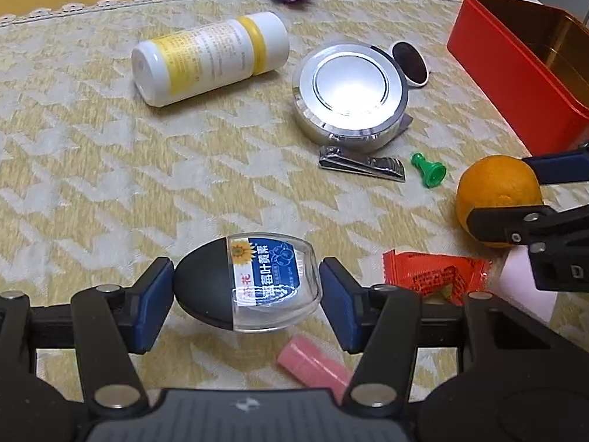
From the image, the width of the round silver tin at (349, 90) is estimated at 7.4 cm.
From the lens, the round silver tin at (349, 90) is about 26.9 cm away.
